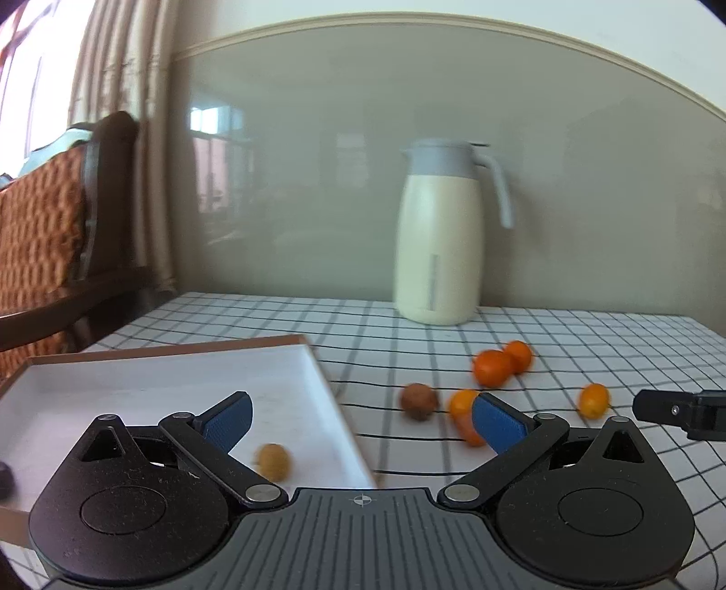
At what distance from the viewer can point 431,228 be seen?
44.7 cm

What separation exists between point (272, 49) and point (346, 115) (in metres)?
0.23

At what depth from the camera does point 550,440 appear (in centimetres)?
7.7

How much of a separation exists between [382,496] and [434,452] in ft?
0.65

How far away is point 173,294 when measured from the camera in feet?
2.13

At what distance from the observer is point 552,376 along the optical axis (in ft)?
1.12

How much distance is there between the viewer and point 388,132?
536 mm

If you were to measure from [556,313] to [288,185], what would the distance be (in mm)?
542

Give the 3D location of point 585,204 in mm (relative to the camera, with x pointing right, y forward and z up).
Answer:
(425, 522, 208)

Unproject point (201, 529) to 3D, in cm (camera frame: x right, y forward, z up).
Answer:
(-2.9, 4.6, -3.9)

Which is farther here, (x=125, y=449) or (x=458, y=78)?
(x=458, y=78)

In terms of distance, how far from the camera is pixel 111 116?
1.444ft

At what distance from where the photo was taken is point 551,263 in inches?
22.25

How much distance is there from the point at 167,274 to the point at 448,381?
0.61 metres

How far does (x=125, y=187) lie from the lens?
1.743 ft

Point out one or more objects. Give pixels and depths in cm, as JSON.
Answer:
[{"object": "brown fruit", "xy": [419, 400], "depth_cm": 27.1}, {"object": "grey lid", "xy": [443, 160], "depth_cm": 42.3}]

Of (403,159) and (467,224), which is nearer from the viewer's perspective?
(467,224)

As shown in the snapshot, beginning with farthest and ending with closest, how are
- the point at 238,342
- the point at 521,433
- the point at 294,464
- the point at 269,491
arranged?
the point at 238,342, the point at 294,464, the point at 521,433, the point at 269,491
